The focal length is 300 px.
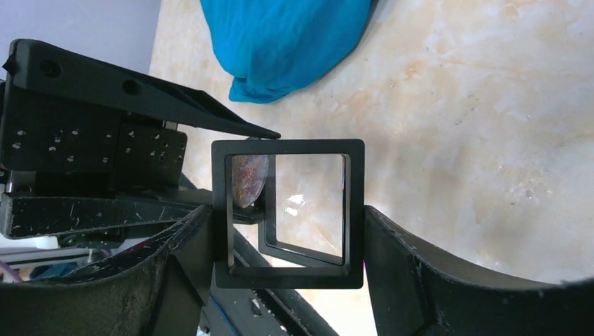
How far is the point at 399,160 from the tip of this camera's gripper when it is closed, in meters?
0.10

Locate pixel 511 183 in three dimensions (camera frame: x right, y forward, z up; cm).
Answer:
(11.6, 16.3, -0.7)

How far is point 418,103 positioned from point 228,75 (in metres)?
0.26

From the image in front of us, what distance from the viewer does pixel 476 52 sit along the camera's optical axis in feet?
0.59

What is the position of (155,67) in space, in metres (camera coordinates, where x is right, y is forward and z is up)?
(-0.286, 0.605, 0.206)

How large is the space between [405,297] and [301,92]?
0.23 metres

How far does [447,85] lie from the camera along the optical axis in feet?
0.62

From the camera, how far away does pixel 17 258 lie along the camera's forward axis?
60.3cm

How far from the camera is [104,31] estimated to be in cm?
60.7

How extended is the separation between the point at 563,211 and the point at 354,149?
111mm

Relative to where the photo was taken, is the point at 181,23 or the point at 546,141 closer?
the point at 546,141

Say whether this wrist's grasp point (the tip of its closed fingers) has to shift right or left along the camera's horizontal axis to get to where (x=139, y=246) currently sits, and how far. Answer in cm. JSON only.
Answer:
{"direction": "left", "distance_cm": 4.4}

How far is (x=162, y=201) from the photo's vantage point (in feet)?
0.55

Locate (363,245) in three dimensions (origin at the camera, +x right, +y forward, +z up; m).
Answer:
(0.029, 0.133, -0.033)

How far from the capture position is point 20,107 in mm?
137

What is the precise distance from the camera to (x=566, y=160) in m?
0.15

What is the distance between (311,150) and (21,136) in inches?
5.30

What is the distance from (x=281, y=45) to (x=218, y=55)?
0.14m

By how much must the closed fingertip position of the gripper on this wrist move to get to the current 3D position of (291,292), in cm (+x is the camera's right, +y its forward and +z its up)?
(-0.1, 14.0, -9.7)

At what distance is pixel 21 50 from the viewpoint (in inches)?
5.03

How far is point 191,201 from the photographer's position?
6.83 inches

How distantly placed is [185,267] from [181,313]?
1.4 centimetres

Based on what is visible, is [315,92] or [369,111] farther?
[315,92]

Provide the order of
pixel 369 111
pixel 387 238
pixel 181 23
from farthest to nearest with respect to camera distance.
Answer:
pixel 181 23 → pixel 369 111 → pixel 387 238

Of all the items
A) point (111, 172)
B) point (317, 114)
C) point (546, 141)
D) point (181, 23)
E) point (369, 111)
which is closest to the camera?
point (546, 141)

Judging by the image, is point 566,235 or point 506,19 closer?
point 566,235

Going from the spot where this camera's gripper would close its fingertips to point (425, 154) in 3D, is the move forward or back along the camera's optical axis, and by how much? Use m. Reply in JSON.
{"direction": "forward", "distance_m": 0.049}
